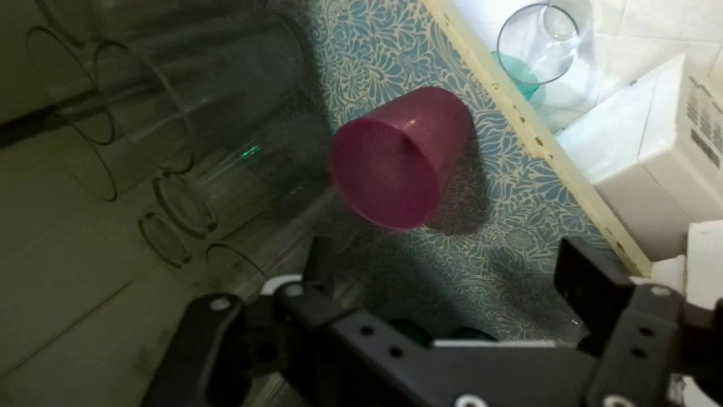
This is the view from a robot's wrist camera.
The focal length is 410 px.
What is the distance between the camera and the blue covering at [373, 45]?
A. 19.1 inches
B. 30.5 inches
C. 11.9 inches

C

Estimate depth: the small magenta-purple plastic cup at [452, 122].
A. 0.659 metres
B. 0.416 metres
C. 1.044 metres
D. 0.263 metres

D

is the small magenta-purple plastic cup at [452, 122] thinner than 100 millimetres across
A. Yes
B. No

A

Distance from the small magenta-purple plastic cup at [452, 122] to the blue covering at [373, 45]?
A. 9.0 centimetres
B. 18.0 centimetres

A

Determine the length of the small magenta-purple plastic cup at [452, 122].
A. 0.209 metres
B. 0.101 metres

B

